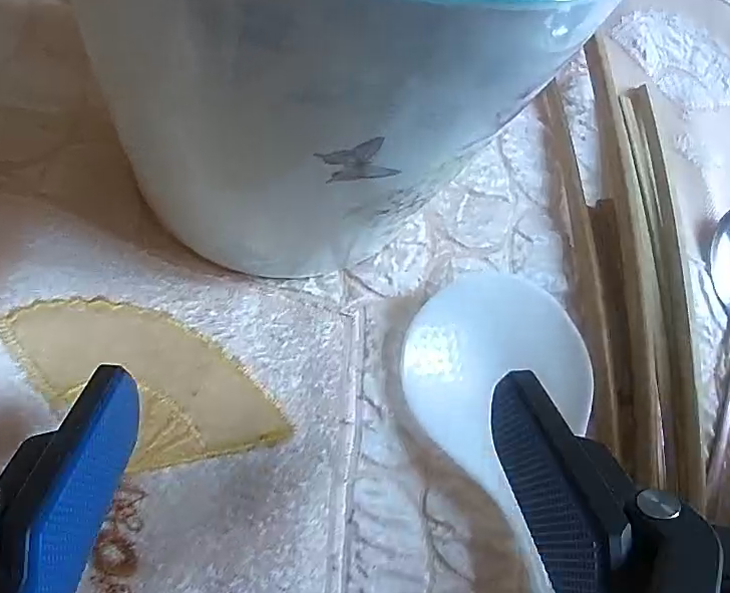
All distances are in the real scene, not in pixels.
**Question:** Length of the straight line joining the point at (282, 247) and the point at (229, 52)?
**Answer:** The point at (282, 247) and the point at (229, 52) are 2.8 inches apart.

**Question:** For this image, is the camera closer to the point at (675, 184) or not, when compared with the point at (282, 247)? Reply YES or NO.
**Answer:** NO

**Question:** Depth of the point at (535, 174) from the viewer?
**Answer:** Along the camera's viewing axis, the point at (535, 174) is 8.2 inches out.

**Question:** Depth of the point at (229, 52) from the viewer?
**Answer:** Judging by eye, the point at (229, 52) is 2.9 inches from the camera.

